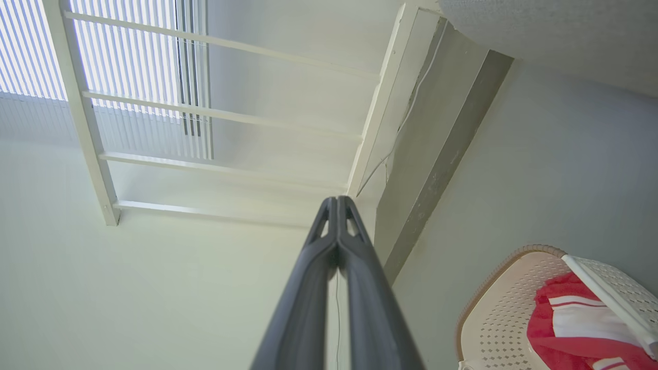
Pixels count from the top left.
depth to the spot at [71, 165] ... 87.8 cm
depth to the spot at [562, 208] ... 43.7 cm
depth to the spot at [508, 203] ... 54.9 cm
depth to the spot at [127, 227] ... 88.9 cm
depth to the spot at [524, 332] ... 44.7 cm
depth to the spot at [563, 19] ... 19.1 cm
